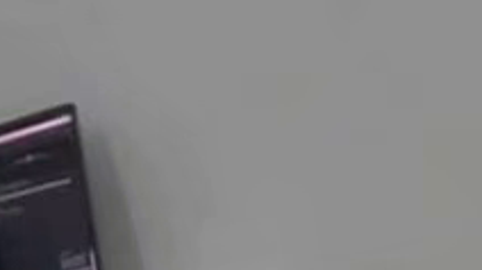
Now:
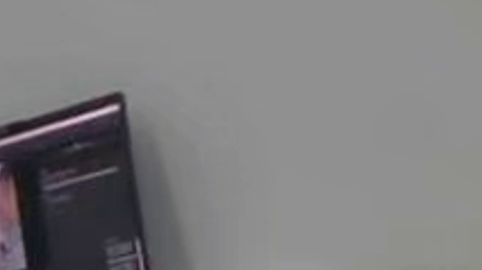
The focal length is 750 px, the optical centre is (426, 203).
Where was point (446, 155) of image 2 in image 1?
[399, 163]
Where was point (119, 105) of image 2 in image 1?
[70, 116]
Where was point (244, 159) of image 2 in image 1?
[198, 170]
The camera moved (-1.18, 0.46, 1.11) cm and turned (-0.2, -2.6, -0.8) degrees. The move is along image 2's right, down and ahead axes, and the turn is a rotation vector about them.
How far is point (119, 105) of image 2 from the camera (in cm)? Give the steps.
In image 1: (70, 116)
Lens distortion: small
With the camera's turn undone = (70, 116) rotated by (0.2, 2.6, 0.8) degrees = (112, 110)
Parallax in x = 112 − 119 = -7 px, too small to triangulate
Estimated depth ≈ 78.5 cm
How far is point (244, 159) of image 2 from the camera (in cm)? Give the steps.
In image 1: (198, 170)
Lens distortion: small
With the camera's turn undone = (198, 170) rotated by (0.2, 2.6, 0.8) degrees = (235, 165)
Parallax in x = 235 − 244 = -9 px, too small to triangulate
Estimated depth ≈ 78.2 cm
